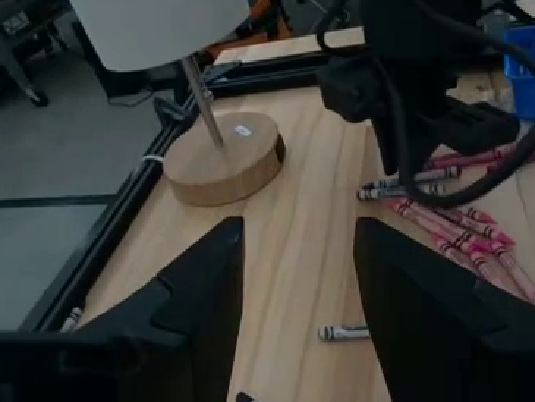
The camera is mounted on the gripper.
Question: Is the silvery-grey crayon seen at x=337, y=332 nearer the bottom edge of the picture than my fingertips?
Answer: Yes.

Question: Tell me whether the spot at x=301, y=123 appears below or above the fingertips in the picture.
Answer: The spot at x=301, y=123 appears above the fingertips in the picture.

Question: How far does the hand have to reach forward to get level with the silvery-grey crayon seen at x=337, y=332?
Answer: Looks like 18.2 cm.

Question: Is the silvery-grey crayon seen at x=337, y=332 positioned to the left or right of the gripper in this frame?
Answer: It's right for the silvery-grey crayon seen at x=337, y=332.

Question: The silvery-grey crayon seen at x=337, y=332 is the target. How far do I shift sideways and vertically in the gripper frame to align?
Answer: It's 4.4 cm right and 17.9 cm down in the gripper's frame.

